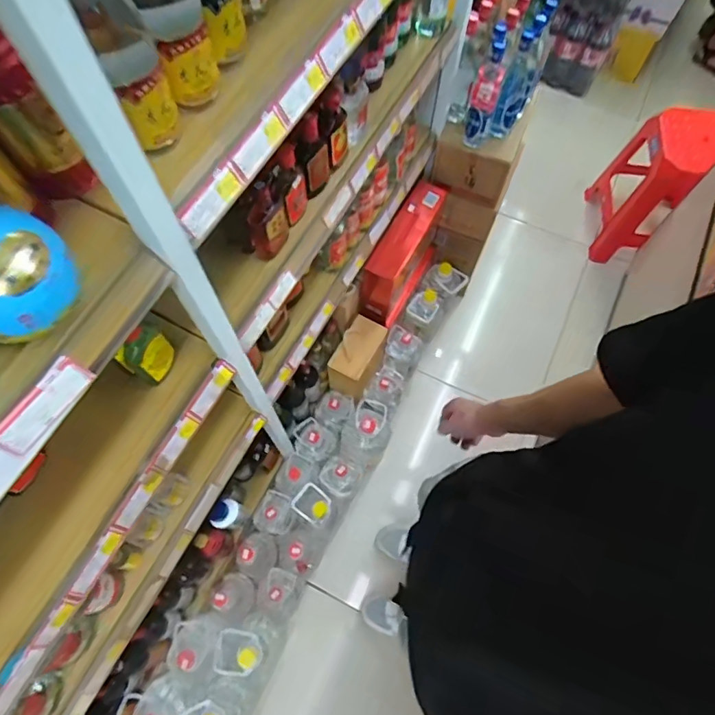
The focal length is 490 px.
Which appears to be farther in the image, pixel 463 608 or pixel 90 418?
pixel 90 418

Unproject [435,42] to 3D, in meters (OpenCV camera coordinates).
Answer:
(0.163, -0.660, 1.030)

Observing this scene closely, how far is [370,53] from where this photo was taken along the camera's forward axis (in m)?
0.86

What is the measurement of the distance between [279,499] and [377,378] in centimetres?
46.2

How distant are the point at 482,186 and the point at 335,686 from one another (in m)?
1.66

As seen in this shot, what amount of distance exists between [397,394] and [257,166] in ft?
3.60

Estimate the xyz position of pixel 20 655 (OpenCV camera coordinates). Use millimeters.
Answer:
(-428, 378, 624)

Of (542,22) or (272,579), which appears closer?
(542,22)

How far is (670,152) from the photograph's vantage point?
146.9cm

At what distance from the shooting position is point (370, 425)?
1.38 m

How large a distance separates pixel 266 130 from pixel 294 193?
231mm

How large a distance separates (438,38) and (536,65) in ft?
0.96

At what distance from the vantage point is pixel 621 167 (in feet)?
6.13

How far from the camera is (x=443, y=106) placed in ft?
3.90

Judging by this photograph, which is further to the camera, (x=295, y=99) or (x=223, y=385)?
(x=223, y=385)

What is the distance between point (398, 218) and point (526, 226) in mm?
943

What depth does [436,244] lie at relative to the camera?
5.334 feet

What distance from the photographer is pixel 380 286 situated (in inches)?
56.63

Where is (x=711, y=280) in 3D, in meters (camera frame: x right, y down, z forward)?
(0.749, -0.162, 1.042)

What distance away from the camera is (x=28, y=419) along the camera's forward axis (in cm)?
43.5

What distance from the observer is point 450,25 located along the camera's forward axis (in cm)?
100.4

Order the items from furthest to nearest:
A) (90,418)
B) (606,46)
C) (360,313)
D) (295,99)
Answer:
(606,46), (360,313), (90,418), (295,99)

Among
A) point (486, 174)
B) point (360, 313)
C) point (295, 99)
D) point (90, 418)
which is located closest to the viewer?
point (295, 99)
